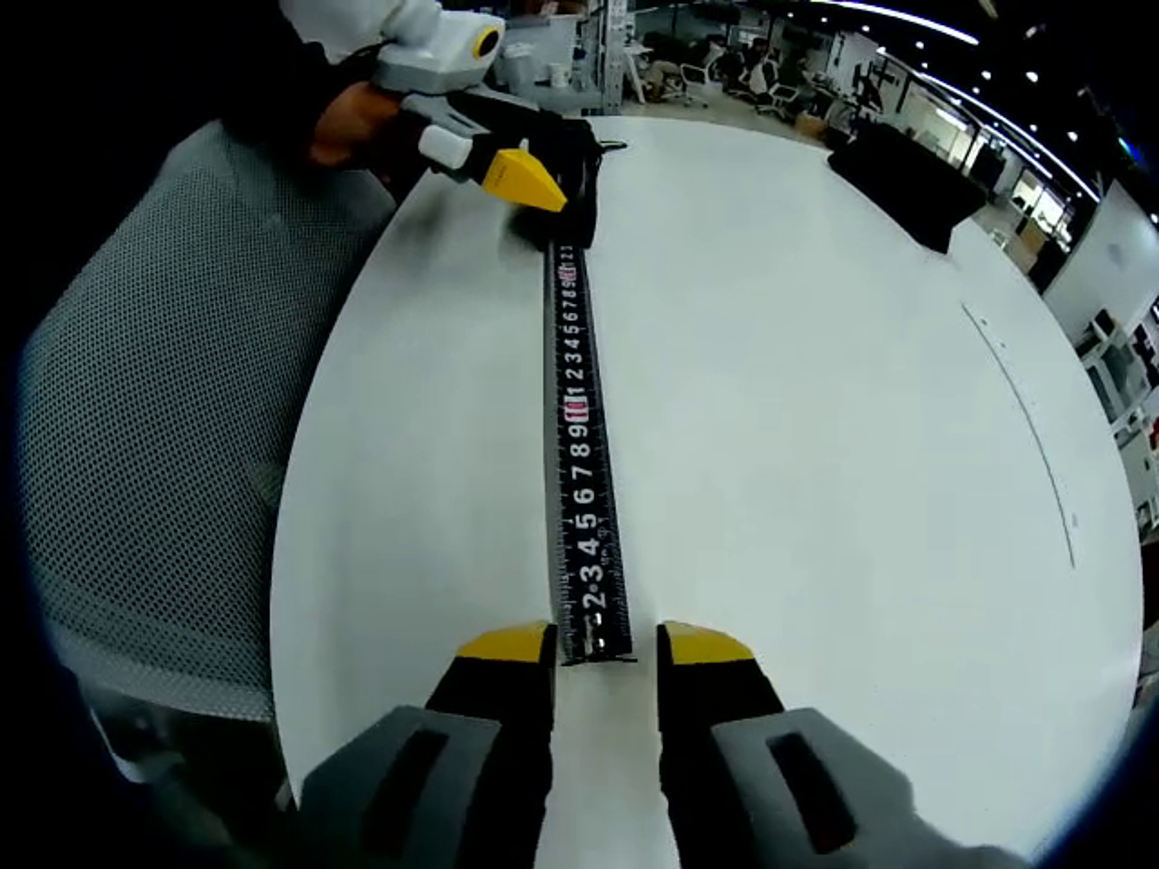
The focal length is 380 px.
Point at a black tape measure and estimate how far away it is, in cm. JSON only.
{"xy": [582, 511], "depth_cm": 14.0}
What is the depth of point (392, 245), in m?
0.257
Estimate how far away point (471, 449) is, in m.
0.168
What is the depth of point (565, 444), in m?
0.155
